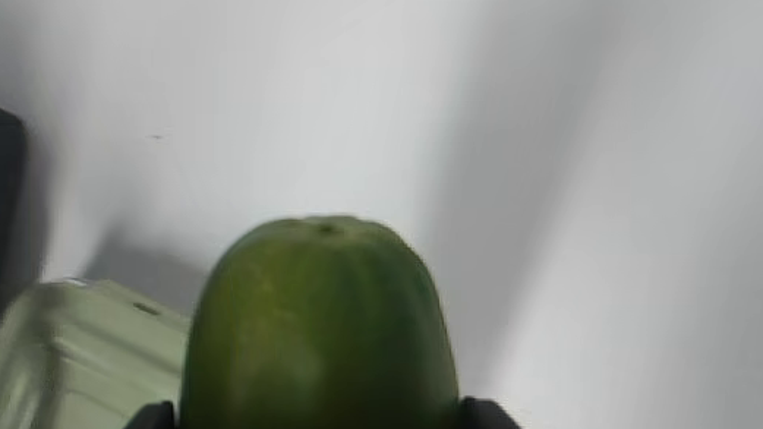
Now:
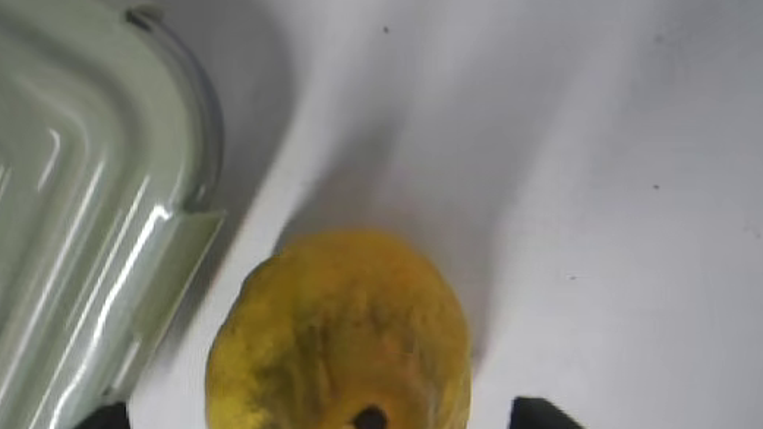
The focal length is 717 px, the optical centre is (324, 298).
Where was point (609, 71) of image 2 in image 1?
[478, 333]
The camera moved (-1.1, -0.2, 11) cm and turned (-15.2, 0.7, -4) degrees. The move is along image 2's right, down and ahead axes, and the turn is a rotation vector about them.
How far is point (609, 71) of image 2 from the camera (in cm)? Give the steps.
In image 1: (478, 333)
Lens distortion: small
With the camera's turn undone = (478, 333) rotated by (15.2, -0.7, 4) degrees = (476, 151)
Disparity in x = 476 - 609 = -133 px
Pixels from centre = 476 - 324 = 152 px
Depth = (focal length · move right - pixels from centre · move ahead) / disparity = (717 · (-1.1) - 152 · 11) / (-133) = (-788.7 - 1672) / (-133) = -2460.7 / (-133) = 18.5 cm
